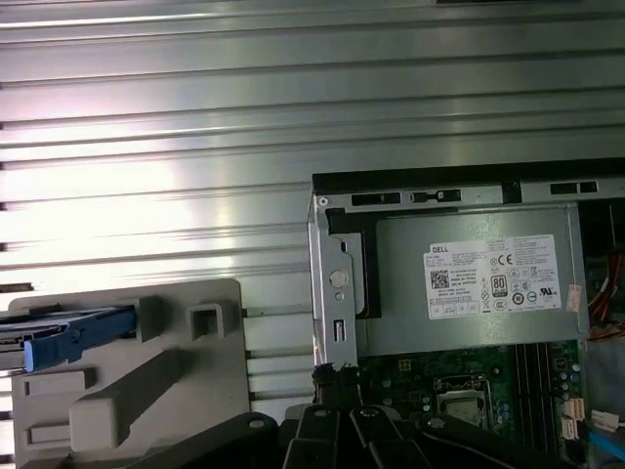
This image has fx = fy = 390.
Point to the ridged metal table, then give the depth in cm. [195, 97], 38 centimeters
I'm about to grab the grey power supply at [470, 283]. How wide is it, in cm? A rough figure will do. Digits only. 8
